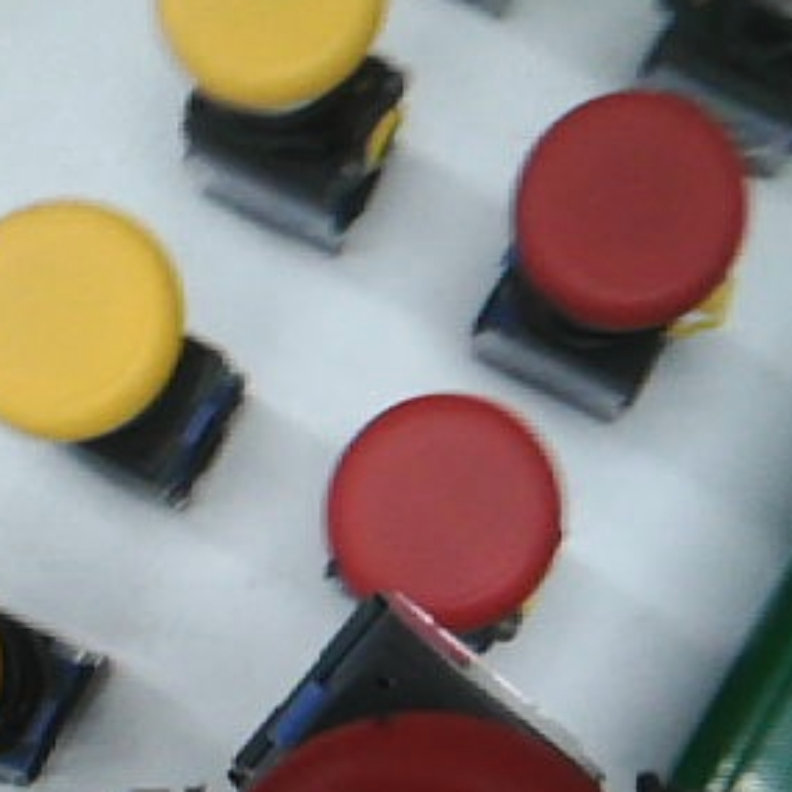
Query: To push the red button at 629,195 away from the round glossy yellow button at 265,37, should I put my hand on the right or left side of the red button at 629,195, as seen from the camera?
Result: left
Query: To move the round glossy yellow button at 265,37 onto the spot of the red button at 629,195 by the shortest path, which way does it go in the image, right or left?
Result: right
